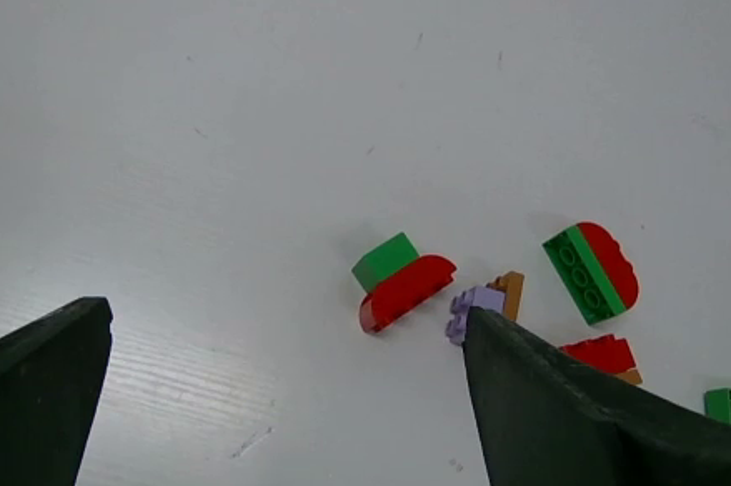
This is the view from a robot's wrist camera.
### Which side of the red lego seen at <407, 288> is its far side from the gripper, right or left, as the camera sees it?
right

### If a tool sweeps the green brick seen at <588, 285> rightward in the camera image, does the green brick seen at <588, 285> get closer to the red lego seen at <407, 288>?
no

